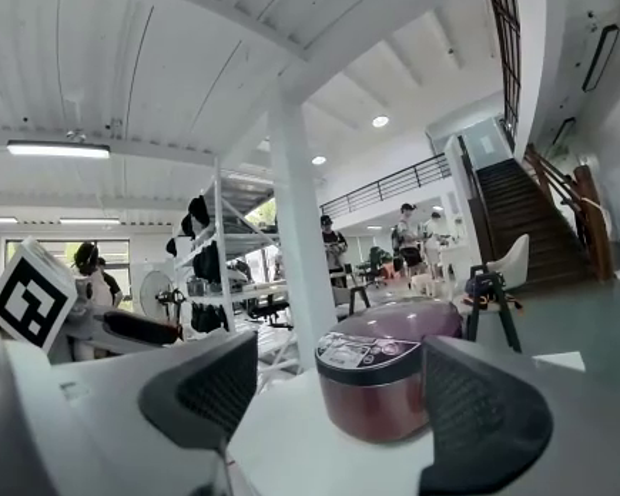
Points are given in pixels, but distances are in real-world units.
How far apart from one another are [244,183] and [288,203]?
0.398 meters

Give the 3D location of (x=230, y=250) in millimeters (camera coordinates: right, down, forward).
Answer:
(-714, 24, 1892)

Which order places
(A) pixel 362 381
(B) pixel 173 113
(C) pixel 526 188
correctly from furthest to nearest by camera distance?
(C) pixel 526 188, (B) pixel 173 113, (A) pixel 362 381

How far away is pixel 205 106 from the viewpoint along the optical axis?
6.081 feet

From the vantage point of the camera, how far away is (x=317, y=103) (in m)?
4.728

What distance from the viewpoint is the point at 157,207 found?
147.81 inches

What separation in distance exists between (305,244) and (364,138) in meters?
6.181

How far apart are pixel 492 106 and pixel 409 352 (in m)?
6.813

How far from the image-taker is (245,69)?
1495 millimetres

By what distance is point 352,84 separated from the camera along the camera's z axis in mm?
4195

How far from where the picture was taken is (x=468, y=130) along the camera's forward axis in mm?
4342

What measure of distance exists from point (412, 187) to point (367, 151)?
6.905 ft

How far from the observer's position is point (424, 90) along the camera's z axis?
462.8 cm

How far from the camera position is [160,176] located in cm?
300.2

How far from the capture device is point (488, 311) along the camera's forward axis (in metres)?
0.920

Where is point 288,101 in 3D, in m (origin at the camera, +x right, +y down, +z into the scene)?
(-0.216, -1.264, 1.637)

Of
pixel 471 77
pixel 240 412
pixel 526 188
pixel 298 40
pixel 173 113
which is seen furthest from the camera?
pixel 471 77

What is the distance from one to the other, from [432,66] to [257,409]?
673.3cm

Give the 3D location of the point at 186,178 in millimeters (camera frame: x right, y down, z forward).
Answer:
(-2081, -1105, 3260)

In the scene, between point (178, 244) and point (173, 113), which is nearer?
point (173, 113)

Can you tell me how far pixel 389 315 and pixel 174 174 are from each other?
3.759m

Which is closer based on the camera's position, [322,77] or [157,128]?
[322,77]

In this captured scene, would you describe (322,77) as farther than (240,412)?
Yes
